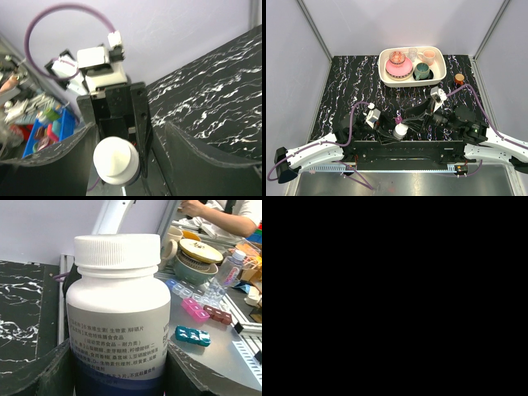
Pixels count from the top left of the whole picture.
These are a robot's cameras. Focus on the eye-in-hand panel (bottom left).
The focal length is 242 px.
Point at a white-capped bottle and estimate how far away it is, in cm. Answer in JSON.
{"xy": [117, 324], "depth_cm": 9.8}
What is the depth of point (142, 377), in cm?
11.0
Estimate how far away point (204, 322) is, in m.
0.70
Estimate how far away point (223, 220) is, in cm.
115.2
